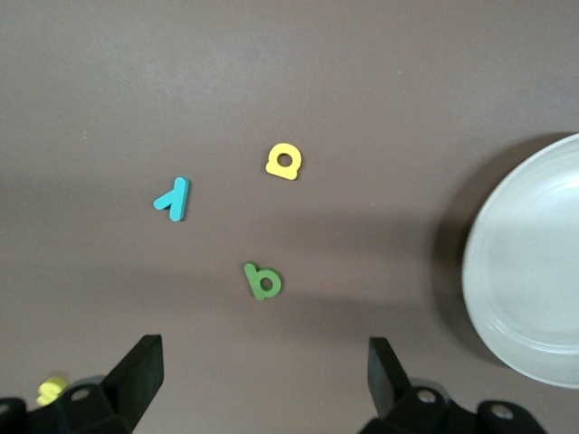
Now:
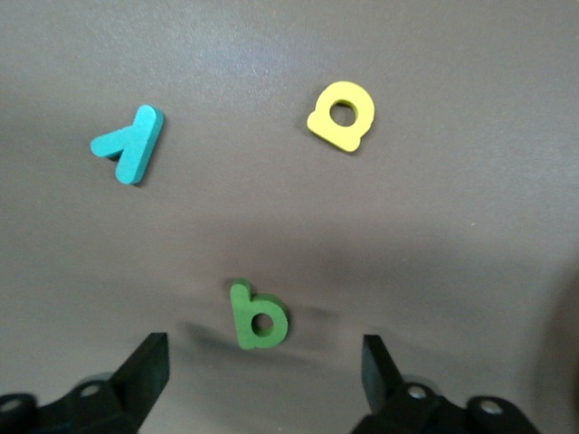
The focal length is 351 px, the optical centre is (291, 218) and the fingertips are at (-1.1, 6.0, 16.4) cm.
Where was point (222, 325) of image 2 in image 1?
[243, 288]
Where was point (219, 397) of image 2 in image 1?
[250, 330]
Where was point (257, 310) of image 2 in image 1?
[261, 276]
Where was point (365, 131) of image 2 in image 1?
[298, 166]
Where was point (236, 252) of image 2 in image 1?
[243, 247]
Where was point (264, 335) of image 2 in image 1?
[268, 289]
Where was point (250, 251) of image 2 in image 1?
[251, 245]
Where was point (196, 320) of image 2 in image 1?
[229, 289]
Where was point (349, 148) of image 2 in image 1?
[292, 177]
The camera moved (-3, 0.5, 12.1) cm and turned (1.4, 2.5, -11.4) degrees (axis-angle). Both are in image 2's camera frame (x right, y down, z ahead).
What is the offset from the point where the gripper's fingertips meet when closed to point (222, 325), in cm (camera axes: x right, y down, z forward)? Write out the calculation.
In image 1: (243, 288)
Lens distortion: small
Without the rotation = (243, 288) rotated by (-1.4, -2.5, 11.4) degrees = (213, 285)
Disparity in y = 285 - 325 = -40 px
Pixels from centre = 285 - 218 = 67 px
Depth = (focal length × move down - pixels from centre × move ahead) / disparity = (351 × 0.5 - 67 × 12.1) / (-40) = (175.5 - 810.7) / (-40) = -635.2 / (-40) = 15.9 cm
Right of the camera = (x - centre x) × depth / focal length = (222 - 291) × 15.9 / 351 = -3.1 cm
Down from the camera = (y - centre y) × depth / focal length = (325 - 218) × 15.9 / 351 = 4.8 cm
Offset = (right, down, depth) - fingertips = (-3.1, 4.8, 15.9) - (-1.1, 6.0, 16.4) = (-2.0, -1.2, -0.5) cm
Between the fingers? maybe
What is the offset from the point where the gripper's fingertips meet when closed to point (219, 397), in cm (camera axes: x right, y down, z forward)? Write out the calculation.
In image 1: (250, 330)
Lens distortion: small
Without the rotation = (250, 330) rotated by (-1.4, -2.5, 11.4) degrees = (212, 328)
Disparity in y = 328 - 397 = -69 px
Pixels from centre = 328 - 218 = 110 px
Depth = (focal length × move down - pixels from centre × move ahead) / disparity = (351 × 0.5 - 110 × 12.1) / (-69) = (175.5 - 1331) / (-69) = -1155.5 / (-69) = 16.7 cm
Right of the camera = (x - centre x) × depth / focal length = (219 - 291) × 16.7 / 351 = -3.4 cm
Down from the camera = (y - centre y) × depth / focal length = (397 - 218) × 16.7 / 351 = 8.5 cm
Offset = (right, down, depth) - fingertips = (-3.4, 8.5, 16.7) - (-1.1, 6.0, 16.4) = (-2.3, 2.5, 0.3) cm
Between the fingers? no
